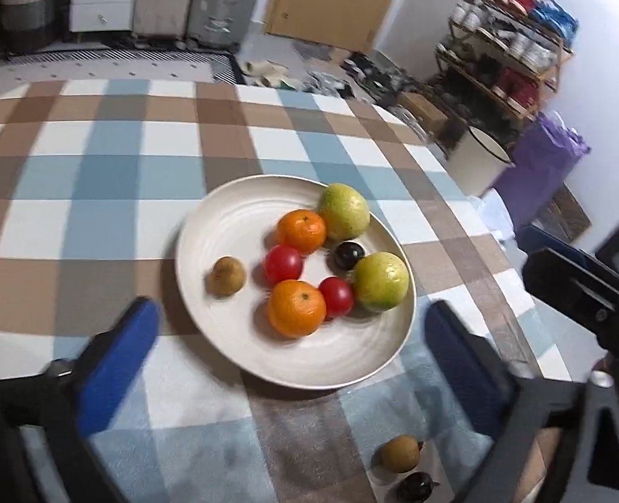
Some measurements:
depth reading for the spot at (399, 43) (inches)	79.8
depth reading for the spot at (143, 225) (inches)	9.8
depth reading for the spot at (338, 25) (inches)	78.4
